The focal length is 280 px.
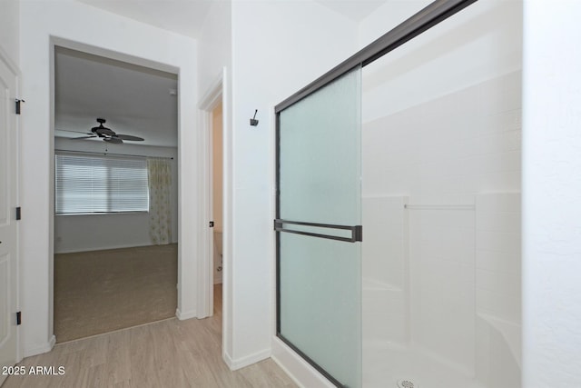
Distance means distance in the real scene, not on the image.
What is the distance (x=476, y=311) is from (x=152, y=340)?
2339 millimetres

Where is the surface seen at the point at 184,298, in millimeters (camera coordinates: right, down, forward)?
(-1013, 1000, 2643)

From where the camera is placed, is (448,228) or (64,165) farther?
(64,165)

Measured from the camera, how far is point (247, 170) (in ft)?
6.40

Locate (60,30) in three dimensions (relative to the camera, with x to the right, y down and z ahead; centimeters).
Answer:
(-179, -127, 215)

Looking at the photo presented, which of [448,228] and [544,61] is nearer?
[544,61]

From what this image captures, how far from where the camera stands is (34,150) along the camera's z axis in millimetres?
2049

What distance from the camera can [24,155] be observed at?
2006mm

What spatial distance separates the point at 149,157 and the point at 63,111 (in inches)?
99.3

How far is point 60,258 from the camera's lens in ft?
18.2

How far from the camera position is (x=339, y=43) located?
96.8 inches

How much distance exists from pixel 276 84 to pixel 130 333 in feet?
7.85

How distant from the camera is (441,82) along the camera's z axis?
1.82 m

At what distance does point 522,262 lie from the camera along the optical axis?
641mm

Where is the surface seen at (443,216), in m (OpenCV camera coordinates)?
(1.00, 0.15, 1.80)

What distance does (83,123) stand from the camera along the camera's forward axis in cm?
523

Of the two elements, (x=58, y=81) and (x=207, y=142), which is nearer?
(x=207, y=142)

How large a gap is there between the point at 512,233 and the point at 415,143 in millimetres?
829

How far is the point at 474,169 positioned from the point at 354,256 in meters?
0.94

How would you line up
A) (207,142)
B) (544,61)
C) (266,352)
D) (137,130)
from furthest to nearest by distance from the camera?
(137,130) > (207,142) > (266,352) > (544,61)

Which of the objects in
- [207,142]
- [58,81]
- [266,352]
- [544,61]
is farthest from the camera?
[58,81]

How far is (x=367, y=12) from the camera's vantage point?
244 centimetres

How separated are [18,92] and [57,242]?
547 cm
